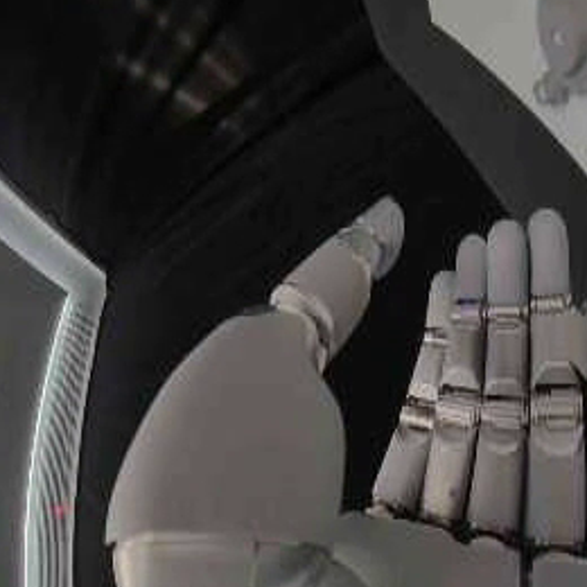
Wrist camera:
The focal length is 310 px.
### what's the real distance the surface at (427,179) to the surface at (425,59)
In cm, please.
Just about 48.1 cm.

### The surface at (208,299) or the surface at (109,256), farther from camera?
The surface at (109,256) is the more distant one.

### Check whether the surface at (427,179) lies at a greater depth than the surface at (425,59).
Yes.

